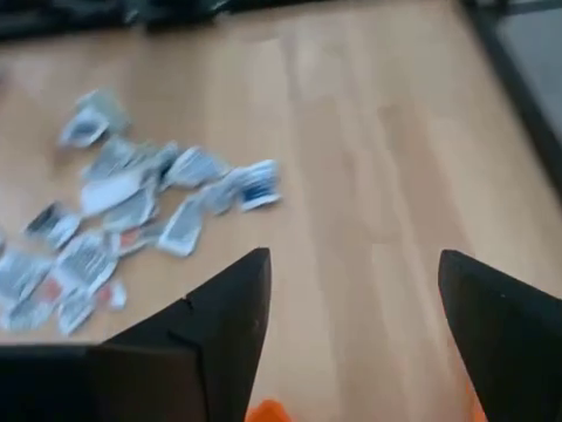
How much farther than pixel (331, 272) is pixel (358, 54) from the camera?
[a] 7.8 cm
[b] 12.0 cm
b

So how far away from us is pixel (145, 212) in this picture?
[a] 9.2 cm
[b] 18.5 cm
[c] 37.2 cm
c

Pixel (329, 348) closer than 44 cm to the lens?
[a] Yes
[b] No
a

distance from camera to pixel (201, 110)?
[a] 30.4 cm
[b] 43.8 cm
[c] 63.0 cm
b

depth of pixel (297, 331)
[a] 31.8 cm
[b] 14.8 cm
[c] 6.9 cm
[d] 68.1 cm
a

